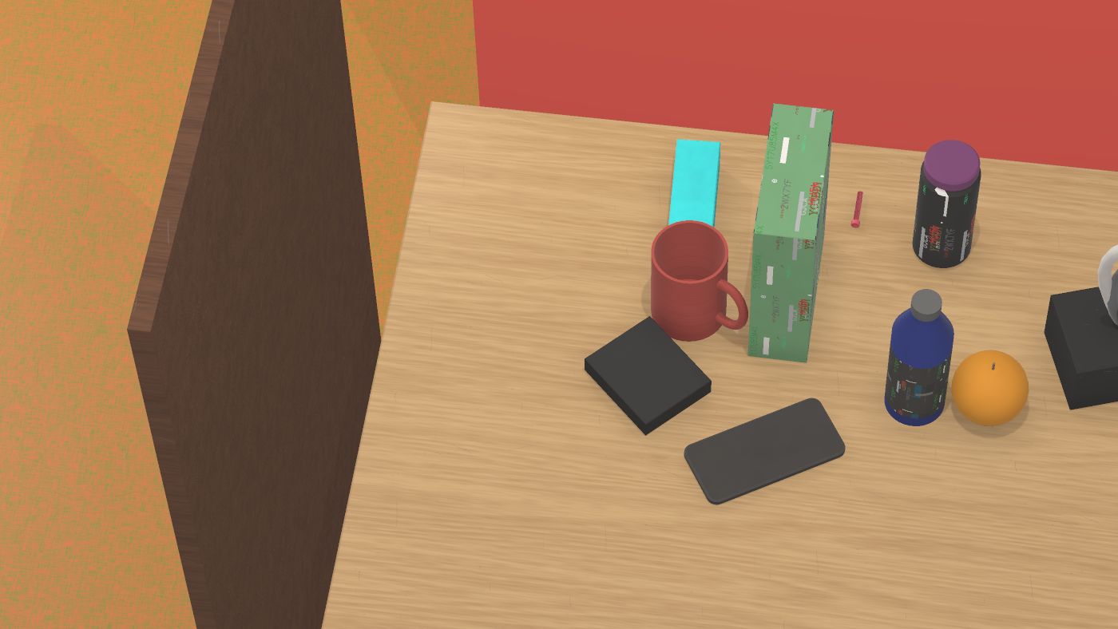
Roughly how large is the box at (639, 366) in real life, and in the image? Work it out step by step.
Physical size ~ 10.6 cm
Edge pixels: (614, 339), (681, 411)
Size in the image = sqrt((681 - 614)**2 + (411 - 339)**2) = 98 px
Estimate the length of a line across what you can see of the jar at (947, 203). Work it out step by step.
Physical size ~ 6.0 cm
Edge pixels: (917, 200), (976, 207)
Size in the image = sqrt((976 - 917)**2 + (207 - 200)**2) = 59 px
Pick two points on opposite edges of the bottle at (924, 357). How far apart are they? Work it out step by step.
Physical size ~ 6.1 cm
Edge pixels: (888, 353), (950, 361)
Size in the image = sqrt((950 - 888)**2 + (361 - 353)**2) = 63 px
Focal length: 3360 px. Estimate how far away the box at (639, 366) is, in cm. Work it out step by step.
Distance = focal length * physical size / size in the image = 3360 * 10.6 / 98 = 363.4 cm
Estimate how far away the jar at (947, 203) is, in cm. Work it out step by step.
Distance = focal length * physical size / size in the image = 3360 * 6.0 / 59 = 341.7 cm
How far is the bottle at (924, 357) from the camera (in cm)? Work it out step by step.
Distance = focal length * physical size / size in the image = 3360 * 6.1 / 63 = 325.3 cm
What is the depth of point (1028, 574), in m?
3.31
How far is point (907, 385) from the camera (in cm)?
335.3
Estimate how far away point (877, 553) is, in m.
3.33
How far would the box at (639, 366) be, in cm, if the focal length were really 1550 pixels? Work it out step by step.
Distance = focal length * physical size / size in the image = 1550 * 10.6 / 98 = 167.7 cm
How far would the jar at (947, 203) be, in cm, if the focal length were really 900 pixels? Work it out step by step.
Distance = focal length * physical size / size in the image = 900 * 6.0 / 59 = 91.5 cm
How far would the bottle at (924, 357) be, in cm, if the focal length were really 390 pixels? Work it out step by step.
Distance = focal length * physical size / size in the image = 390 * 6.1 / 63 = 37.8 cm
